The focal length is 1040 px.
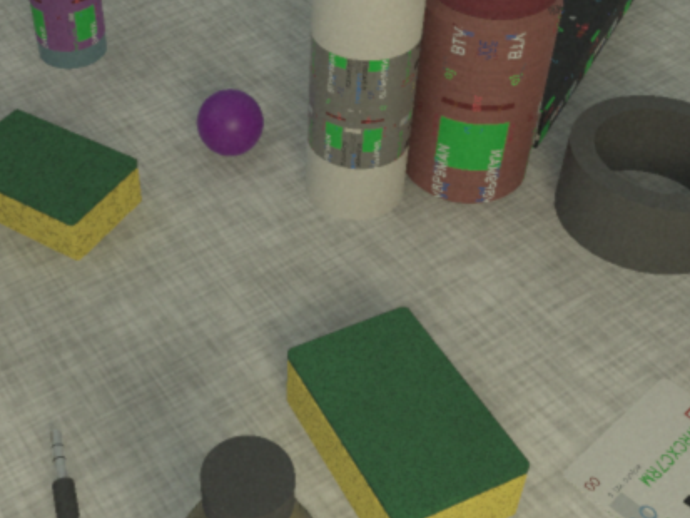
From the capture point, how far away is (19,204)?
58.5cm

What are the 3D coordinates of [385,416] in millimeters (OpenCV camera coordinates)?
(17, 71, 481)

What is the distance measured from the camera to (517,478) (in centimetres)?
47.2

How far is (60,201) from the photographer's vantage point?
22.73 inches

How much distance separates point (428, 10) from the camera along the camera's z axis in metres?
0.57

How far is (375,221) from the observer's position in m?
0.63

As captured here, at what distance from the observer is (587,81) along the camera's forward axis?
0.74 meters

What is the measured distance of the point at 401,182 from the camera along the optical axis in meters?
0.63

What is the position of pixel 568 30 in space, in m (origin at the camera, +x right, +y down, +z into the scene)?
(0.151, -0.155, 0.727)

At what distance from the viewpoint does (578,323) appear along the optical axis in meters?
0.58

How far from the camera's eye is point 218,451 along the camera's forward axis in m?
0.34
